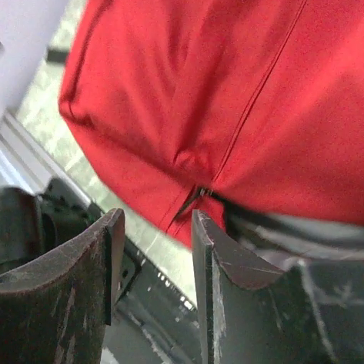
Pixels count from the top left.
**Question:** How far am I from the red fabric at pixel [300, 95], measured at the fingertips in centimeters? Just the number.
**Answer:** 14.2

